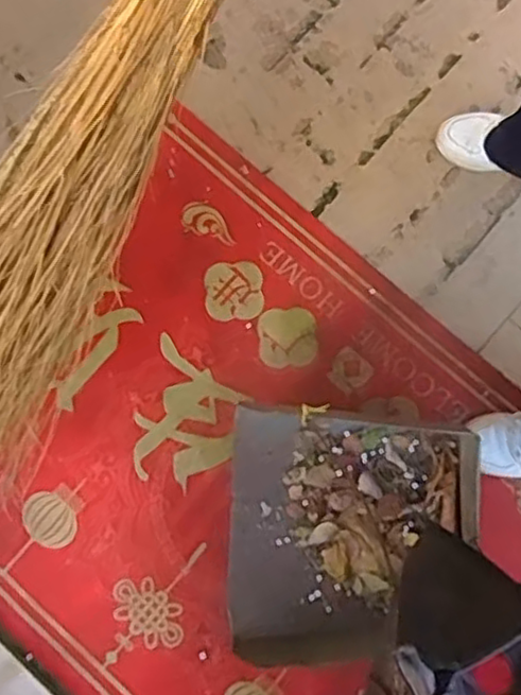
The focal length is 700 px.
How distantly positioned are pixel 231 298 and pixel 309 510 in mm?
345

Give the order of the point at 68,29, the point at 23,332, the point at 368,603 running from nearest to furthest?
the point at 23,332, the point at 368,603, the point at 68,29

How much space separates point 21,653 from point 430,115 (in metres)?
1.085

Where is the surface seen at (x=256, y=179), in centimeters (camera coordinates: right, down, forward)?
(-0.5, -29.2, 116.1)

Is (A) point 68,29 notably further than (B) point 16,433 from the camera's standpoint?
Yes

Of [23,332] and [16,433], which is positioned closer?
[23,332]

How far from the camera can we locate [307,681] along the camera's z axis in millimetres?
1106

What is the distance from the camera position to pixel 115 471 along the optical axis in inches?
45.16

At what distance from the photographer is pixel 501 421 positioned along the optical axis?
3.522ft

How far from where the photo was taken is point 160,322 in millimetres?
1144

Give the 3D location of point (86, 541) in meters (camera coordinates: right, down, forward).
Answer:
(-0.265, 0.287, 1.149)

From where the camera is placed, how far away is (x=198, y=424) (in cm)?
114.2

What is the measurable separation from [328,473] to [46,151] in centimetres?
63.9

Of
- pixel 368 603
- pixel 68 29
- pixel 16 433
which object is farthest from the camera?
pixel 68 29

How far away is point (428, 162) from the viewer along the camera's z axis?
1147 millimetres

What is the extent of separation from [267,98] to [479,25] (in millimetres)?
399

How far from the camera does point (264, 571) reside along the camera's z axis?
106.5cm

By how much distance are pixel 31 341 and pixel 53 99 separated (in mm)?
257

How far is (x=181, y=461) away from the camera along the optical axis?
45.08 inches

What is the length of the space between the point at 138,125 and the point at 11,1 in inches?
32.46

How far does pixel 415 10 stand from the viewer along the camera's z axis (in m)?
1.159

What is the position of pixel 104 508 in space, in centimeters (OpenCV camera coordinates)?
(-23.9, 23.9, 114.9)
